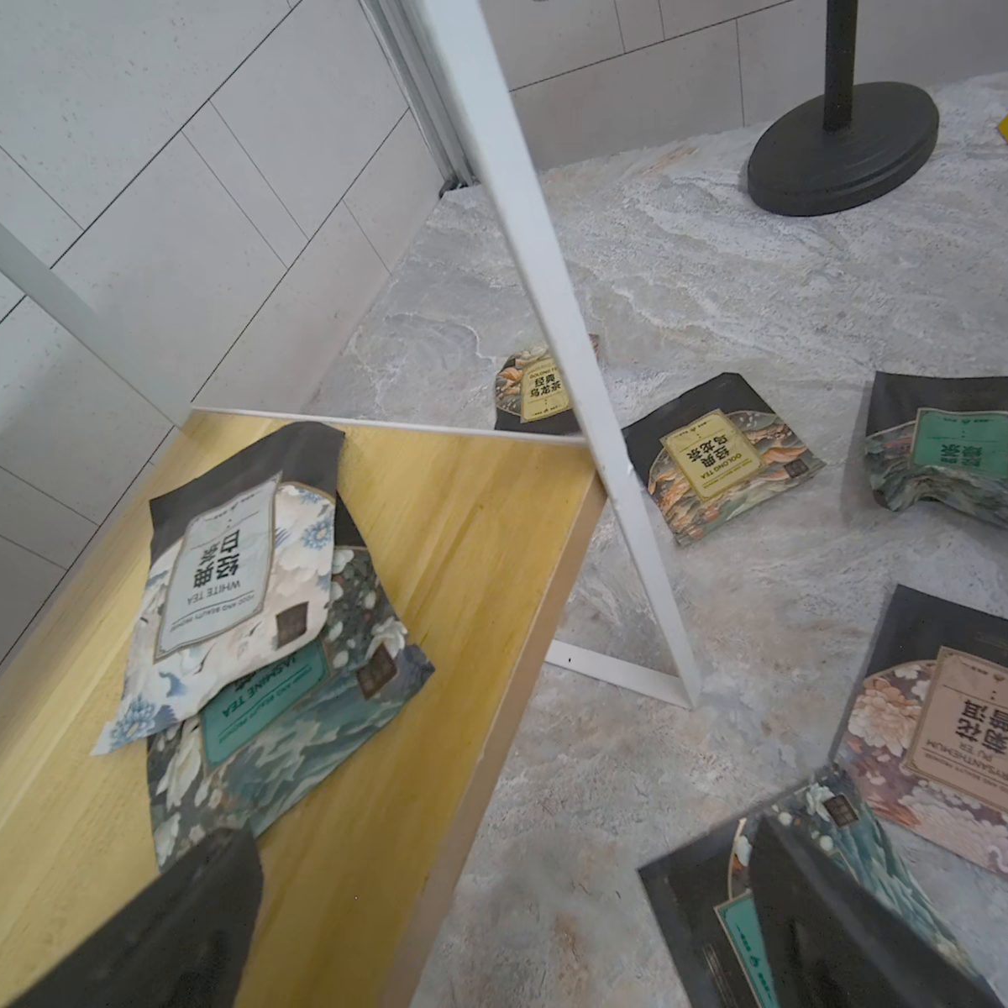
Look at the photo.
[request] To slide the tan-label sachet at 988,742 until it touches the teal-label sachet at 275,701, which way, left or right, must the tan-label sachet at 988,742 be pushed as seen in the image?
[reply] Left
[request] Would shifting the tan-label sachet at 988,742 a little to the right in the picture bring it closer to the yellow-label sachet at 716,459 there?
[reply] No
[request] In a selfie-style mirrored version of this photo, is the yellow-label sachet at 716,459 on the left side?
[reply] Yes
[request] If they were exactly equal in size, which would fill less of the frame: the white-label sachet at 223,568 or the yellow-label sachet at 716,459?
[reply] The yellow-label sachet
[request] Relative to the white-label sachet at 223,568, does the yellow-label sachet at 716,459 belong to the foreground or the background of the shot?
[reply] The background
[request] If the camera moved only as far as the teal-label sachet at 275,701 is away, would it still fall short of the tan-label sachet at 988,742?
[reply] Yes
